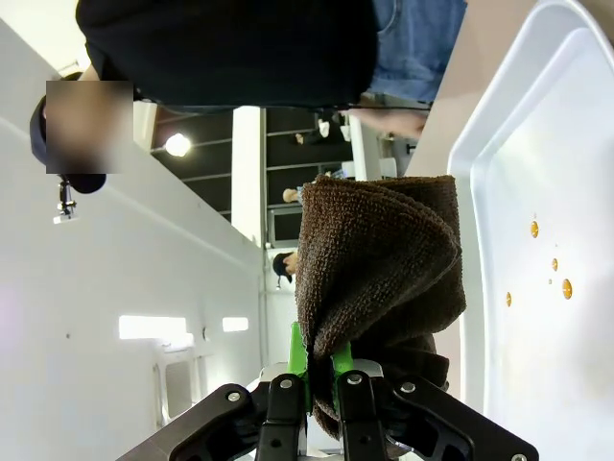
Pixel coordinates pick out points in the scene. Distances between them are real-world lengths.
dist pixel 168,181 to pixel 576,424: 3.246m.
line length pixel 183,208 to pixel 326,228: 3.386m.
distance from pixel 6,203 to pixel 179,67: 1.522m.
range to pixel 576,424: 0.164m.
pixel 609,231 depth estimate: 0.149m.
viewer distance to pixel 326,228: 0.116m.
